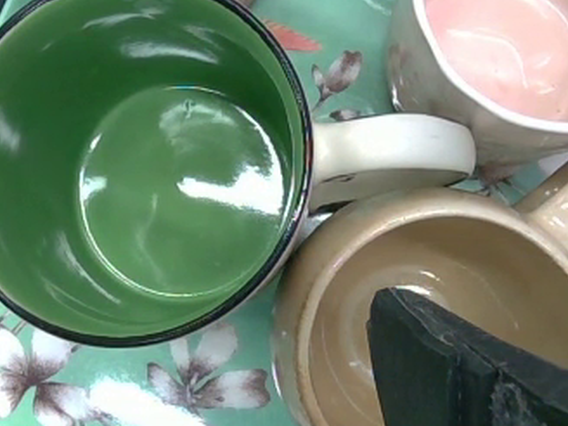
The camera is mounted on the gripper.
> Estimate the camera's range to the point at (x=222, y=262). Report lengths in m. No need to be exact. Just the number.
0.27
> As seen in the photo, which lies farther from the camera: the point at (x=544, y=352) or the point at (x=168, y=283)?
point at (x=168, y=283)
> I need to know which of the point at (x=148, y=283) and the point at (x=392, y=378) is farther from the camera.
point at (x=148, y=283)
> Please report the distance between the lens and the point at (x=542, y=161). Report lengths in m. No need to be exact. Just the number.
0.28
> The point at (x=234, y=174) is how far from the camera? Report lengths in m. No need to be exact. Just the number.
0.28
